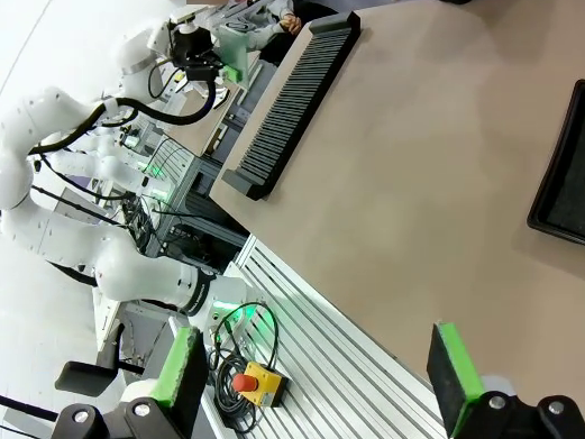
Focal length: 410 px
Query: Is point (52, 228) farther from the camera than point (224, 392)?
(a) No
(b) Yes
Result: a
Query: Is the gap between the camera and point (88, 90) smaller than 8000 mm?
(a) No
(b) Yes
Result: b
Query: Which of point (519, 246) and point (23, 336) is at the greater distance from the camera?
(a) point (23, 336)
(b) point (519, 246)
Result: a
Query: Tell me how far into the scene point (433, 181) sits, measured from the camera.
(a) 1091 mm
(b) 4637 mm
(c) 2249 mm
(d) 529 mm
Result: d
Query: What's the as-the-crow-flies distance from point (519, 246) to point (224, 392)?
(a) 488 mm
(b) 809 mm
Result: b
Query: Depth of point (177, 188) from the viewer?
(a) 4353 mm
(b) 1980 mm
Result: b
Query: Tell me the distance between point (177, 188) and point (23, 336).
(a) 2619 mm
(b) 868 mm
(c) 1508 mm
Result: a
